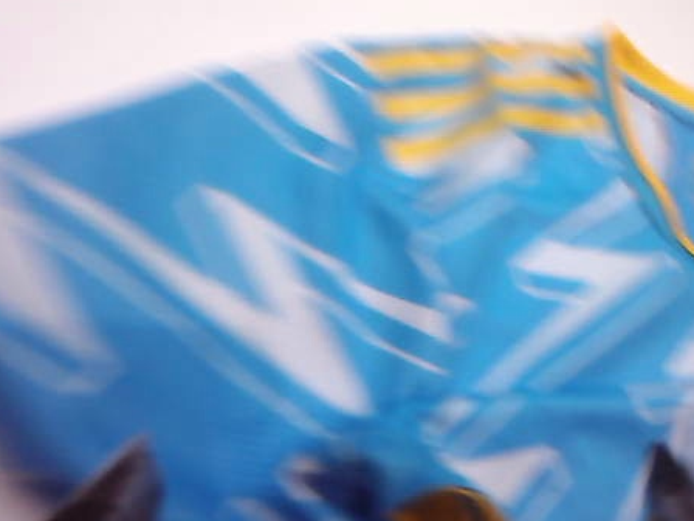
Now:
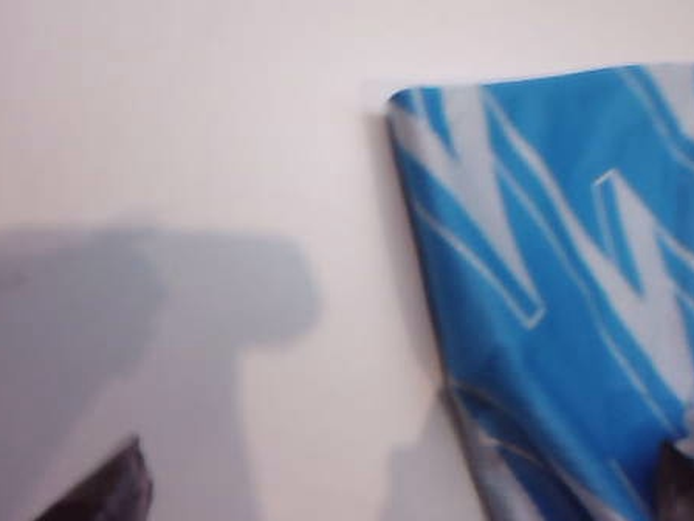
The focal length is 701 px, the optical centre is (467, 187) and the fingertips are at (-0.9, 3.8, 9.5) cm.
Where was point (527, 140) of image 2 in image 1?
[77, 183]
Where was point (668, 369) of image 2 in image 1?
[318, 381]
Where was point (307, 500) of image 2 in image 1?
out of view
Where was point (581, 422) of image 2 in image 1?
[189, 472]
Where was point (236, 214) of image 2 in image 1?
out of view
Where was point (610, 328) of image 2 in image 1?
[235, 358]
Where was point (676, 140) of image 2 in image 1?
[292, 137]
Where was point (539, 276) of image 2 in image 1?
[107, 330]
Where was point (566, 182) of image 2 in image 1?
[143, 217]
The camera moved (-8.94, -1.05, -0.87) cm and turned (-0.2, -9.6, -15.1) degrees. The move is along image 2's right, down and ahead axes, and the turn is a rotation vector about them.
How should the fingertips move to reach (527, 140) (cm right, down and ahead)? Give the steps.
Match in image 1: (77, 183)
Lens distortion: small
Corrected for the turn = (77, 183) rotated by (0.2, 9.6, 15.1) degrees = (231, 101)
Parallax in x = 231 - 527 = -296 px
Pixels from centre = 231 - 467 = -236 px
Depth = (focal length · move right - pixels from centre · move ahead) / parallax = (701 · (-8.94) - (-236) · (-0.87)) / (-296) = (-6266.94 - 205.32) / (-296) = -6472.26 / (-296) = 21.9 cm
Right of the camera = (x - centre x) · depth / focal length = (527 - 467) · 21.9 / 701 = 1.9 cm
Down from the camera = (y - centre y) · depth / focal length = (140 - 187) · 21.9 / 701 = -1.5 cm
From the fingertips = (right, down, depth) - fingertips = (1.9, -1.5, 21.9) - (-0.9, 3.8, 9.5) = (2.8, -5.3, 12.4) cm
If I closed now, would that point be between the fingertips? no
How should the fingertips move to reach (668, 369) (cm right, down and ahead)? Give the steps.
Match in image 1: (318, 381)
Lens distortion: small
Corrected for the turn = (318, 381) rotated by (0.2, 9.6, 15.1) degrees = (393, 344)
Parallax in x = 393 - 668 = -275 px
Pixels from centre = 393 - 467 = -74 px
Depth = (focal length · move right - pixels from centre · move ahead) / parallax = (701 · (-8.94) - (-74) · (-0.87)) / (-275) = (-6266.94 - 64.38) / (-275) = -6331.32 / (-275) = 23.0 cm
Right of the camera = (x - centre x) · depth / focal length = (668 - 467) · 23.0 / 701 = 6.6 cm
Down from the camera = (y - centre y) · depth / focal length = (369 - 187) · 23.0 / 701 = 6.0 cm
From the fingertips = (right, down, depth) - fingertips = (6.6, 6.0, 23.0) - (-0.9, 3.8, 9.5) = (7.5, 2.2, 13.5) cm
If I closed now, would that point be between the fingertips? no
